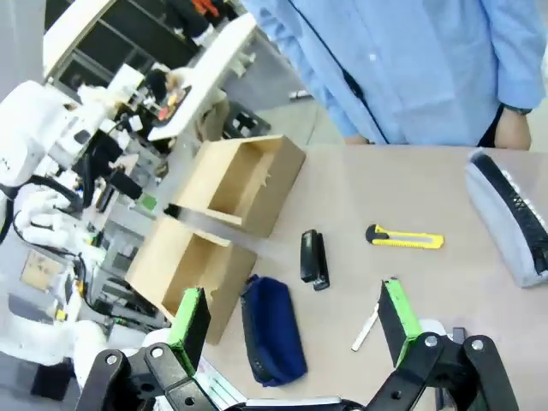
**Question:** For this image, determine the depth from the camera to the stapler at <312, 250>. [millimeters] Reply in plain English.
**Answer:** The z-distance from the camera to the stapler at <312, 250> is 579 millimeters.

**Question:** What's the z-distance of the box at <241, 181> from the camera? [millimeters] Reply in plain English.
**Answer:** From the viewpoint of this photo, the box at <241, 181> is 888 millimeters away.

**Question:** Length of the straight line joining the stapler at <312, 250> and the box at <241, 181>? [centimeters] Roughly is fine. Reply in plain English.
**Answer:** The actual distance between the stapler at <312, 250> and the box at <241, 181> is close to 39 centimeters.

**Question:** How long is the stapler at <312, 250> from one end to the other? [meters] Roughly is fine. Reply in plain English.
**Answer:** The estimated length of the stapler at <312, 250> is 0.12 meters.

